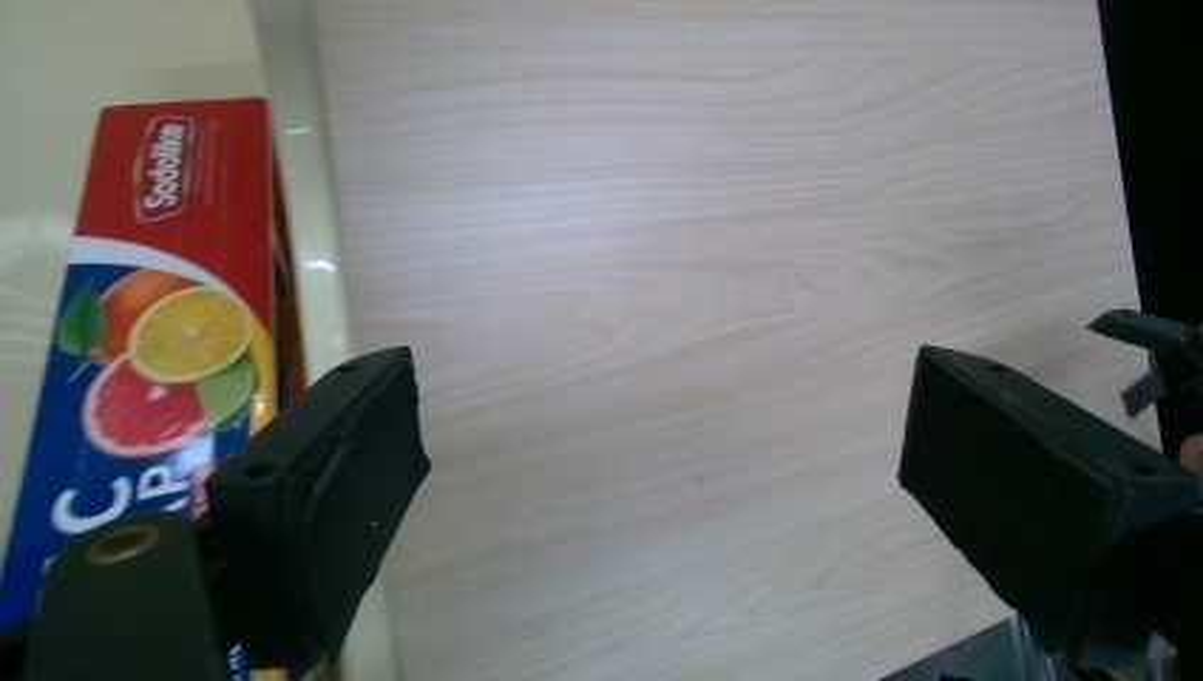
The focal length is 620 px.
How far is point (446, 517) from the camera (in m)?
0.287
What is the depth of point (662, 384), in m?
0.327
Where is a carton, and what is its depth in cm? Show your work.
Location: (151, 327)
Edge pixels: (49, 346), (276, 395)
Size in the image = sqrt((276 - 49)^2 + (395 - 346)^2) = 232 px
True size: about 5.8 cm
Distance from the camera = focal length * true size / size in the image = 620 * 5.8 / 232 = 15.5 cm
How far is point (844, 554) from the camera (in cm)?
36.6
